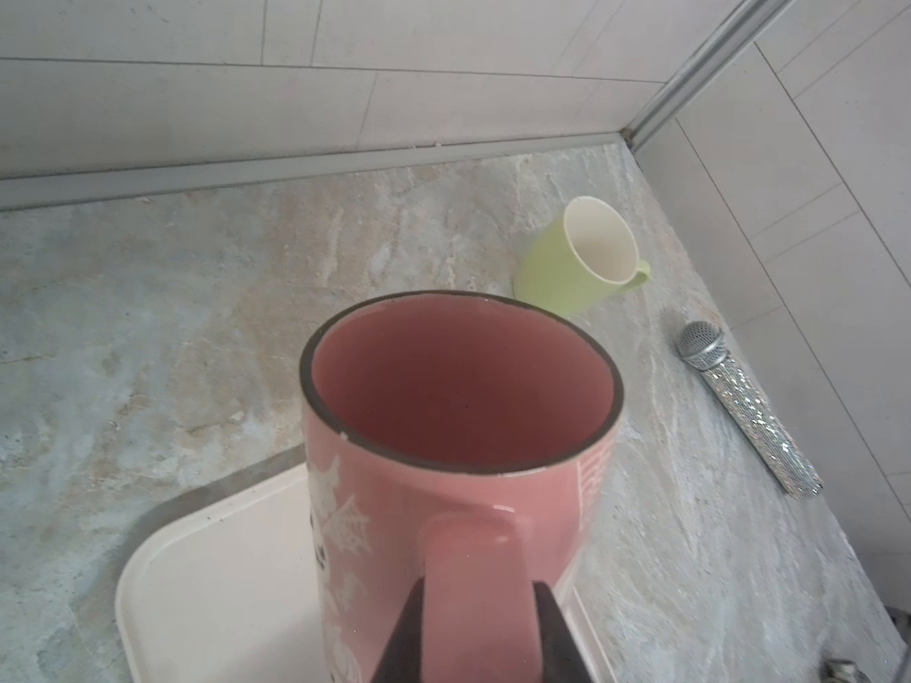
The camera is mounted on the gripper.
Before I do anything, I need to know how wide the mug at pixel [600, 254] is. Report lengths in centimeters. Roughly 7.7 cm.
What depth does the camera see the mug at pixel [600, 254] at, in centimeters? I'd say 42.4 cm.
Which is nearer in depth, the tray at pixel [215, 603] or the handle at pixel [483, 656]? The handle.
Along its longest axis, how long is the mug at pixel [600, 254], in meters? That's around 0.119 m.
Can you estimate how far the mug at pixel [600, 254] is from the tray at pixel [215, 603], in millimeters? It comes to 378 mm.
